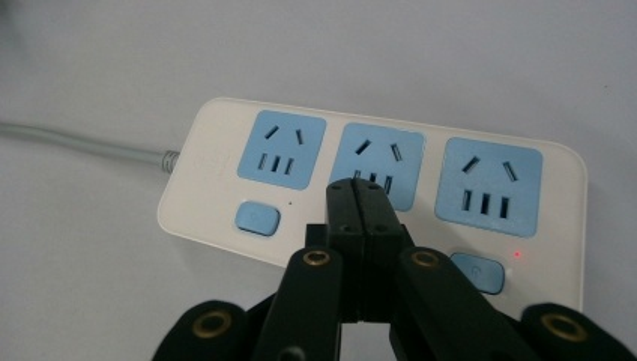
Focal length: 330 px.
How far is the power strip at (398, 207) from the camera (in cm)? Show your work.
True size ≈ 16.4 cm
Edge pixels: (174, 170), (583, 238)
Size in the image = √((583 − 174)² + (238 − 170)²) = 415 px
Depth = focal length × true size ÷ size in the image = 330 × 16.4 ÷ 415 = 13.0 cm
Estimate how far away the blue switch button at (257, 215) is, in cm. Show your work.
True size ≈ 1.2 cm
Edge pixels: (253, 233), (261, 204)
Size in the image = √((261 − 253)² + (233 − 204)²) = 30 px
Depth = focal length × true size ÷ size in the image = 330 × 1.2 ÷ 30 = 13.2 cm
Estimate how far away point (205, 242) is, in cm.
13.8
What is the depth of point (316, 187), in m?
0.134
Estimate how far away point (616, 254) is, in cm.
13.0
